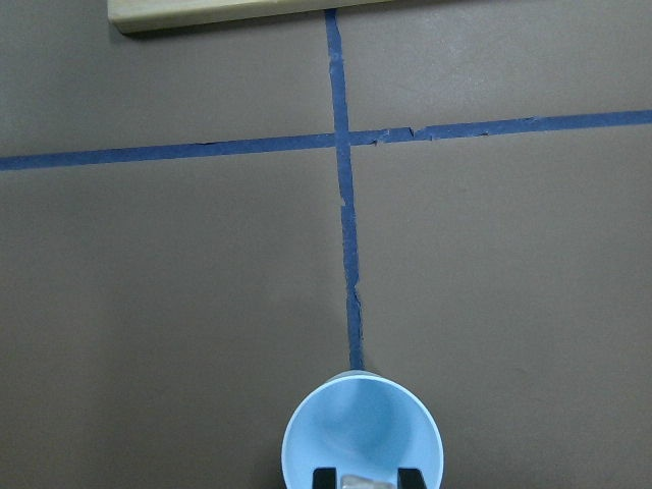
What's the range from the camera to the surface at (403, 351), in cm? 31.2cm
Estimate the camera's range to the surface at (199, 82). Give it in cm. 33.9cm
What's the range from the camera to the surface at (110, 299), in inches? 12.7in
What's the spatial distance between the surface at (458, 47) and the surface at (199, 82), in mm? 187mm
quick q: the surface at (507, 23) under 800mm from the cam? Yes
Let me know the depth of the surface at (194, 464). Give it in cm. 30.9cm
